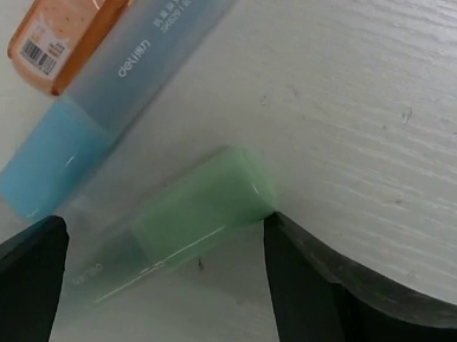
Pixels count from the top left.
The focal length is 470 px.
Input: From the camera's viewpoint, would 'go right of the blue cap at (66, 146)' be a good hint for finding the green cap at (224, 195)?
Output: Yes.
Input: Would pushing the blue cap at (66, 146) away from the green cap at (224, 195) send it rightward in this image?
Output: No.
